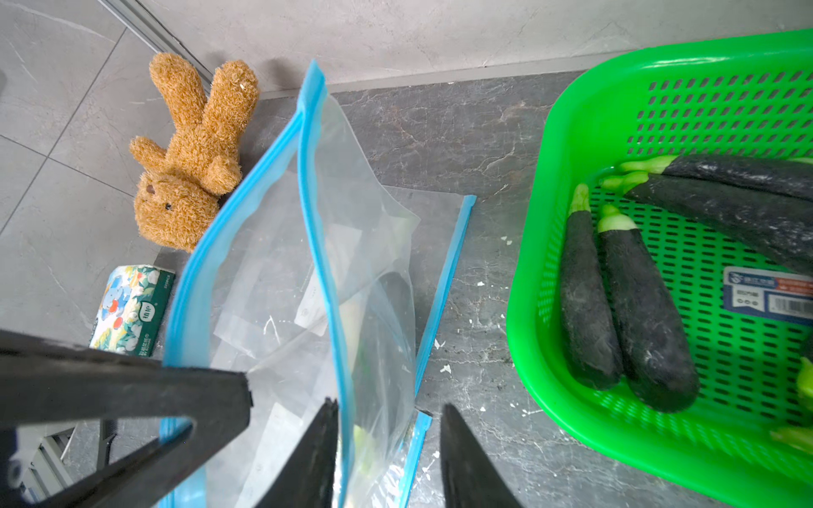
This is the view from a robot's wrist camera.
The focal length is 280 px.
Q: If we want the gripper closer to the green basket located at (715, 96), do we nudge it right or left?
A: right
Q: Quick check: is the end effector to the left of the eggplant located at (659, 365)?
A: yes
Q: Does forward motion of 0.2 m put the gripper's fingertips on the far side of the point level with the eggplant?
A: yes
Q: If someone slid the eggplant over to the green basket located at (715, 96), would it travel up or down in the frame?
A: up
